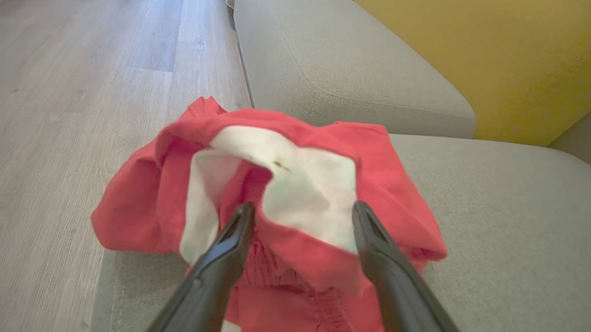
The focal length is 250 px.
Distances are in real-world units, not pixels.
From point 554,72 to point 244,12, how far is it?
1.03 m

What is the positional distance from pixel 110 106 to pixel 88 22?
0.66m

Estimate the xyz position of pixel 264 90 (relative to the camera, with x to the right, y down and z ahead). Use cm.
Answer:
(-7.9, -19.4, 65.1)

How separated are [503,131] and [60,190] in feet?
3.68

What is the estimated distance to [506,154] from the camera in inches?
19.50

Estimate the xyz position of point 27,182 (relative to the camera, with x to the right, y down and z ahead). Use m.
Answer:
(-0.613, 0.038, 0.559)

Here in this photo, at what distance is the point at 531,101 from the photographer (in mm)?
601

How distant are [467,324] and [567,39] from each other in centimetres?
70.8

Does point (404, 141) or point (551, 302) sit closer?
point (551, 302)

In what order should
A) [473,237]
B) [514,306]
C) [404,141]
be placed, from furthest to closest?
[404,141]
[473,237]
[514,306]

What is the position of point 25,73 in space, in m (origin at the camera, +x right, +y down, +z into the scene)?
(-0.877, -0.304, 0.792)

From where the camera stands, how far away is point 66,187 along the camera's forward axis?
57.7cm

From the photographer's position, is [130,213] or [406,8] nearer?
[130,213]

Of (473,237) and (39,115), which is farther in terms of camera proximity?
(39,115)

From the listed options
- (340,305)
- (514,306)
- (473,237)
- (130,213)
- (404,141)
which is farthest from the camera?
(404,141)

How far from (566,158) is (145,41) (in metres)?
1.55

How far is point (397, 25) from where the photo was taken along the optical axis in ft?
3.32

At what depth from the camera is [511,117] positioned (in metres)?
0.64

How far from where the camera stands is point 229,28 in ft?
4.83

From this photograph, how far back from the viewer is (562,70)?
0.55 metres

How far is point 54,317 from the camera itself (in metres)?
0.41

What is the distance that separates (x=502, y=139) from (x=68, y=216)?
3.557 ft

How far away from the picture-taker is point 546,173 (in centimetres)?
48.8
